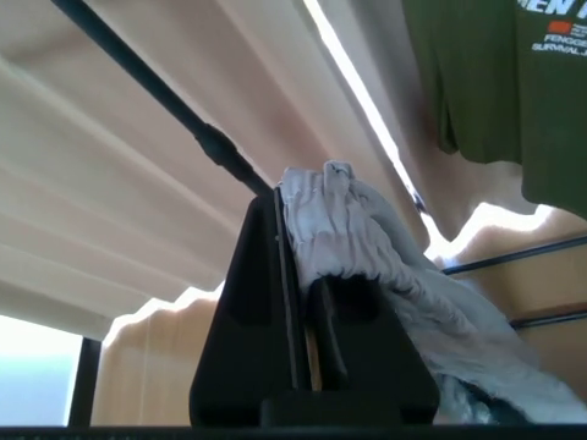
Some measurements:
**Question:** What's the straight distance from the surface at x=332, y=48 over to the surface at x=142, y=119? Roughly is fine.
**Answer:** 12 inches

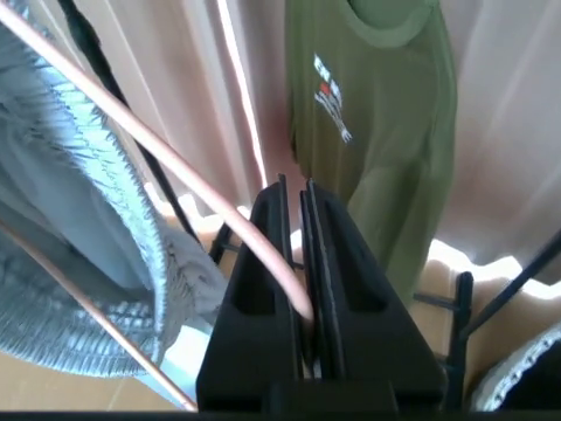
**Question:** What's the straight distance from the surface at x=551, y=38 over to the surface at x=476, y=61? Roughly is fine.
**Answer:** 4 inches

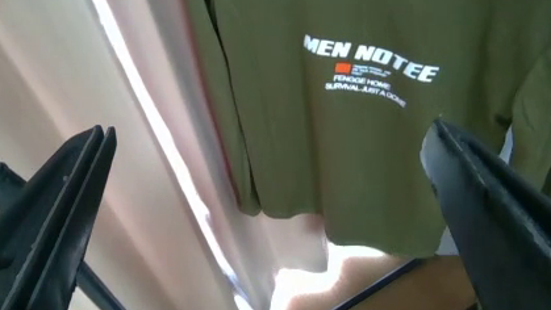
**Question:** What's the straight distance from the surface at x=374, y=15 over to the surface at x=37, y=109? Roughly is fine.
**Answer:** 17 inches

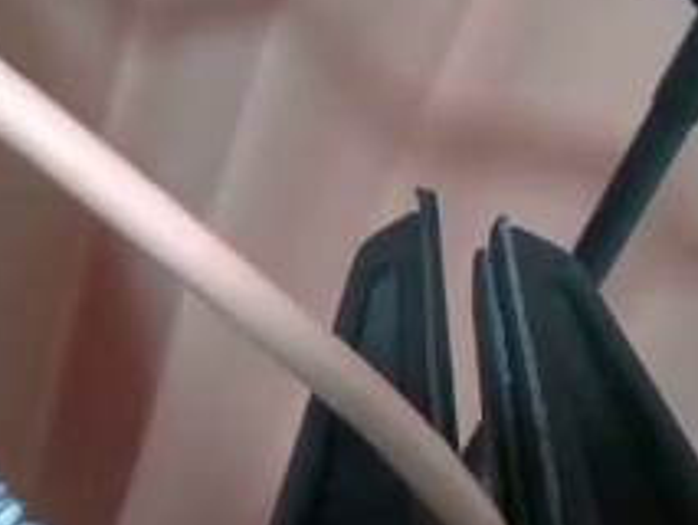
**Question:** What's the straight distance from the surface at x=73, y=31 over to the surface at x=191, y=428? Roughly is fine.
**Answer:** 13 inches

